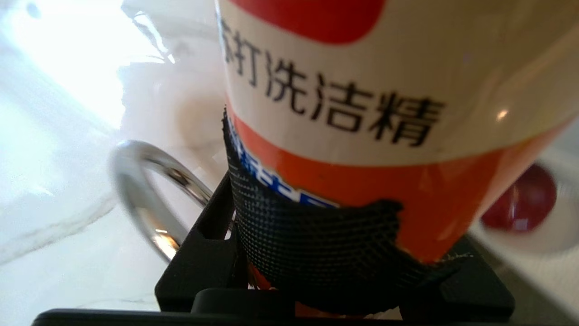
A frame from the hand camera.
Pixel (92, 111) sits 0.352 m from the camera.
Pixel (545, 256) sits 0.322 m from the camera.
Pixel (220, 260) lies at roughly 0.080 m from the camera.
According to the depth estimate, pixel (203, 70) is 0.363 m from the camera.
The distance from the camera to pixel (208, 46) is 0.354 m.
